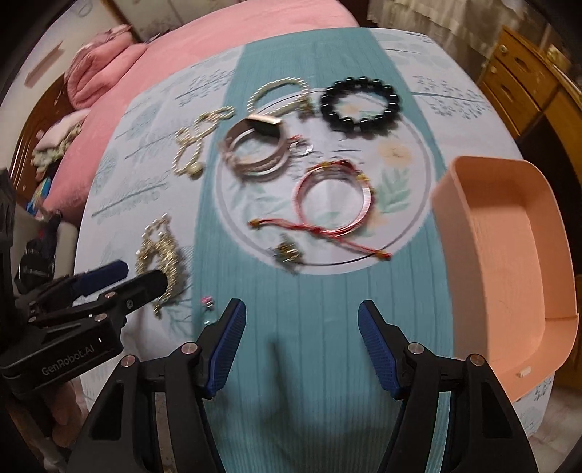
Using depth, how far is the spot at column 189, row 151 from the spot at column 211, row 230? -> 11.3 cm
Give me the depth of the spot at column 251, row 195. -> 18.7 cm
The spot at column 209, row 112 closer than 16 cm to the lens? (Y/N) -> N
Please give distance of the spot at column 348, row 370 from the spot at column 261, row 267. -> 10.2 cm
